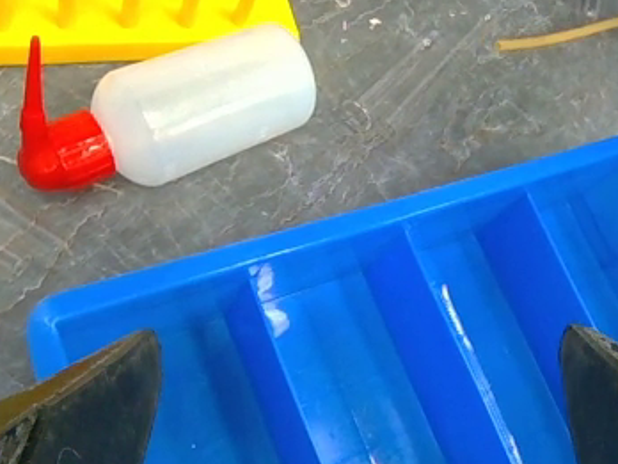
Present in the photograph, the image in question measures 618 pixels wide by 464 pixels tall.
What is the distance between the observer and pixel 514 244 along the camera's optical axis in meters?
0.39

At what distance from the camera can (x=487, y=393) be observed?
0.38 metres

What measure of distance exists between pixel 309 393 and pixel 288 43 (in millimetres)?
182

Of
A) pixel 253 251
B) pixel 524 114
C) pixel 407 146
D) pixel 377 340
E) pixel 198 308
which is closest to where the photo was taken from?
pixel 253 251

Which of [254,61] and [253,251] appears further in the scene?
[254,61]

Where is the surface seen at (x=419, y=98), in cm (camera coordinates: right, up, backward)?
(7.3, 8.7, -45.7)

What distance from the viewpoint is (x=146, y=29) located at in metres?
0.40

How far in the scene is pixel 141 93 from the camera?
13.30 inches

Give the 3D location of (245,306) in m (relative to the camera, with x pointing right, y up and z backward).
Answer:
(-0.028, -0.034, -0.316)

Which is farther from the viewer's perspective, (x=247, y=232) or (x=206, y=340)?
(x=247, y=232)

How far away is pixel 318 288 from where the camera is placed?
1.229 ft

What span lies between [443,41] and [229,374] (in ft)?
0.91

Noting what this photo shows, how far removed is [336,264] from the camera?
13.50 inches

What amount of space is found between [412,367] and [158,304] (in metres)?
0.14

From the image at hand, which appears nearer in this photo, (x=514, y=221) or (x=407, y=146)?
(x=514, y=221)

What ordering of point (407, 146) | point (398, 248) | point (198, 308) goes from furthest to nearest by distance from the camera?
point (407, 146) → point (398, 248) → point (198, 308)

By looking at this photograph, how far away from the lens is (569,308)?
1.198 ft

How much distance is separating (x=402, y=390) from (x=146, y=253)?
0.15 meters

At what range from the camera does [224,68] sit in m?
0.35

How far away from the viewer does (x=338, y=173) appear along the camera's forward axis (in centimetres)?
41.5

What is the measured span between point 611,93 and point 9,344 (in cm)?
44.2

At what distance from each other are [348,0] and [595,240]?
0.747ft

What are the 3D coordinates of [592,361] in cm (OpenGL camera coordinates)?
(5.2, -2.4, -12.3)
